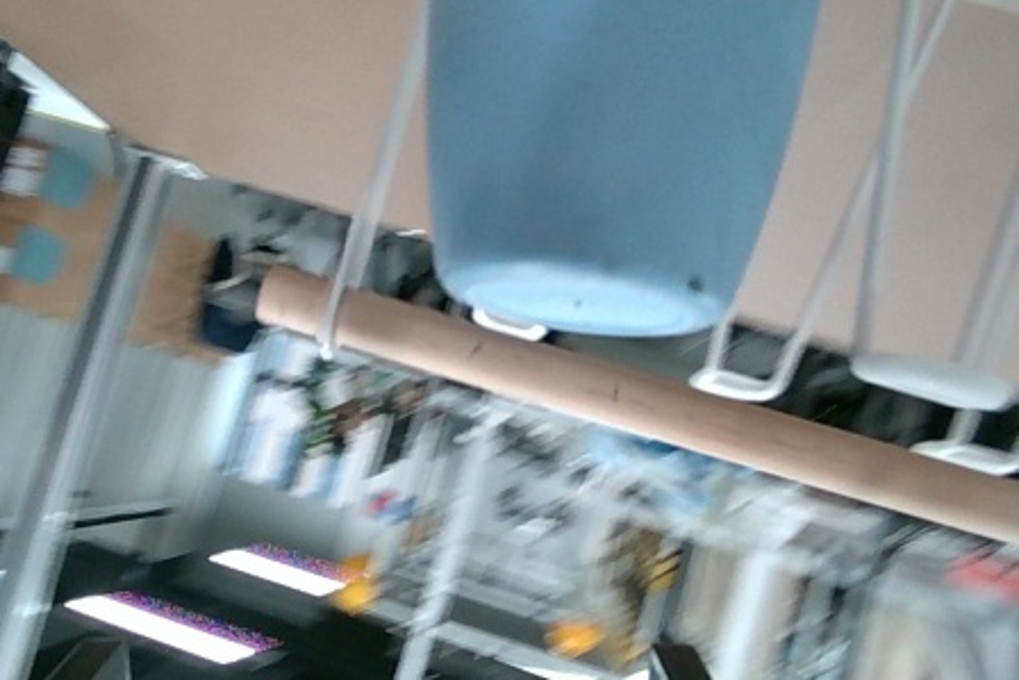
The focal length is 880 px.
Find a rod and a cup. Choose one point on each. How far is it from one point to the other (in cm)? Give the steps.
Rod: at (754, 440), depth ~ 19.0 cm
Cup: at (619, 57), depth ~ 12.8 cm
Gap in the image plane ~ 7.4 cm
Depth gap = 19.0 - 12.8 = 6.2 cm
Straight-line distance = sqrt(gap in the image plane**2 + depth gap**2) = sqrt(7.4**2 + 6.2**2) = 9.7 cm
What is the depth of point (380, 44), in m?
0.483
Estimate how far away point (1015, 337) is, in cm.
66.4
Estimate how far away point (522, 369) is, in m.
0.195
